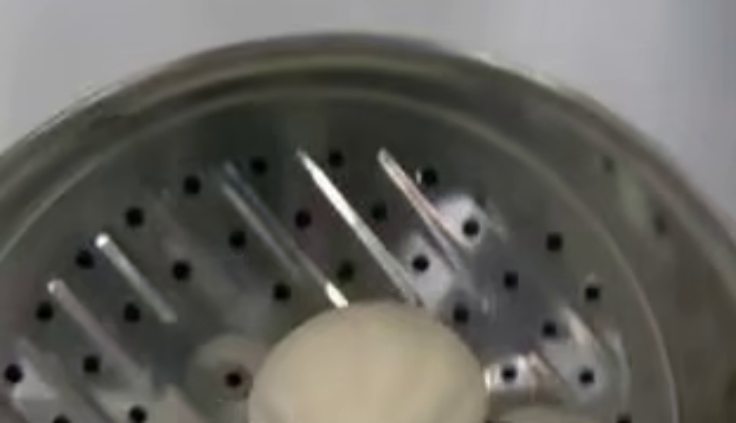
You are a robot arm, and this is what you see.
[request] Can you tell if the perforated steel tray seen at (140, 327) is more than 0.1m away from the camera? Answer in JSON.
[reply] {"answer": true}
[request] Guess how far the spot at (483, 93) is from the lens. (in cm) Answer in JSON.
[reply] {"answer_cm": 24.4}
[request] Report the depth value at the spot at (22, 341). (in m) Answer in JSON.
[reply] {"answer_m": 0.265}
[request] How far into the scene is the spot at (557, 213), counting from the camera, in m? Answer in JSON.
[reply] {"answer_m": 0.295}
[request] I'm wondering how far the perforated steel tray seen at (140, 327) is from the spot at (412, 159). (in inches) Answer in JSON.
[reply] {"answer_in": 4.5}
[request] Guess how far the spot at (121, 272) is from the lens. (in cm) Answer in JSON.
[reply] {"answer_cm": 26.9}
